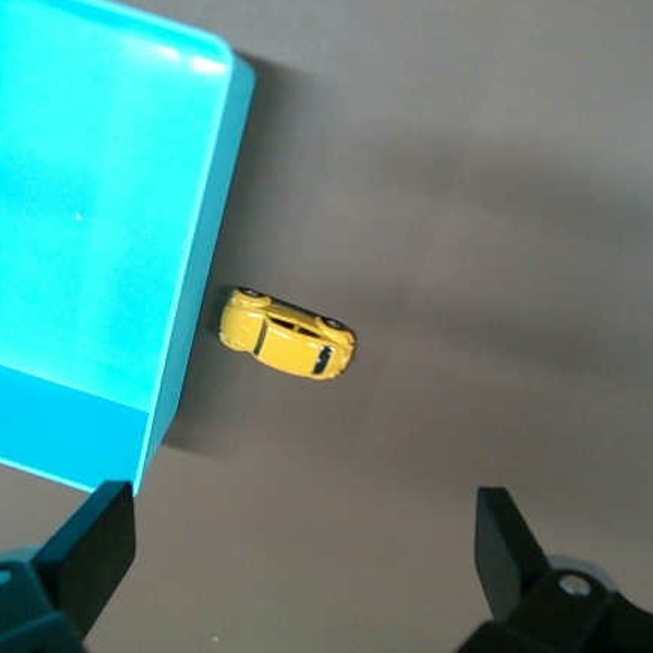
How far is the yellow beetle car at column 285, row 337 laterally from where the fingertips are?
0.033m to the left
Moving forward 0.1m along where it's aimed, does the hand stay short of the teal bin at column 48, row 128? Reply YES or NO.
YES
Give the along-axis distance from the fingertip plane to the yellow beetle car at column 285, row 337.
0.278m
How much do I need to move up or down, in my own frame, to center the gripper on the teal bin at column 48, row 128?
0.167m up
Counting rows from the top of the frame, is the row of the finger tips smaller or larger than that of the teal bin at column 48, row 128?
larger
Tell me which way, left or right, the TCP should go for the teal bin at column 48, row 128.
left
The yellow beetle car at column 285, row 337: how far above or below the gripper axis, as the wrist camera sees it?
0.009m up
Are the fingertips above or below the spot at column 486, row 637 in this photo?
above
